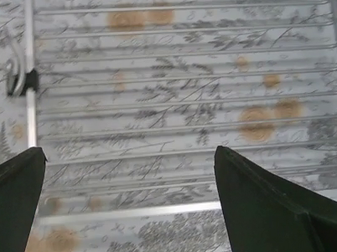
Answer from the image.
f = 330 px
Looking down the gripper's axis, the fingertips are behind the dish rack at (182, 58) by 7.7 inches.
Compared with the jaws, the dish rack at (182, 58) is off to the right.
